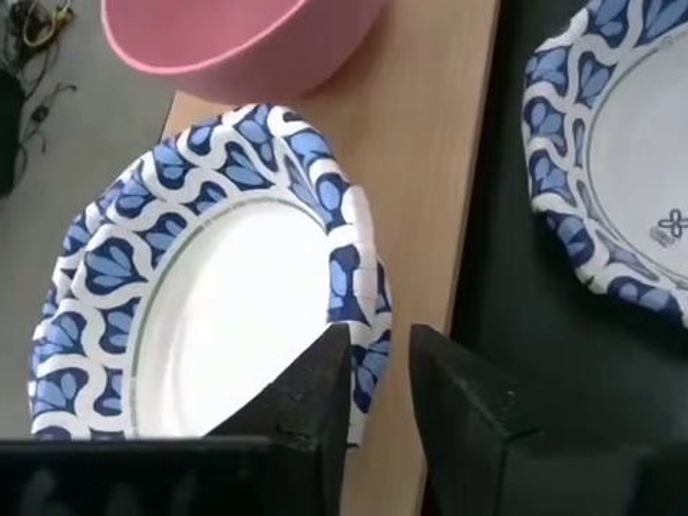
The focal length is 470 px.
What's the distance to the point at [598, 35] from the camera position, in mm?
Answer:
208 mm.
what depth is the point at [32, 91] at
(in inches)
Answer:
83.8 in.
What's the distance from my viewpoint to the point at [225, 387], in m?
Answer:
0.202 m.
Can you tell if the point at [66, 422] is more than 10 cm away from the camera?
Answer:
Yes.
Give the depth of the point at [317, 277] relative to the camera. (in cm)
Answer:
18.8 cm.
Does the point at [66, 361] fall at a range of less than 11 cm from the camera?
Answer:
No.
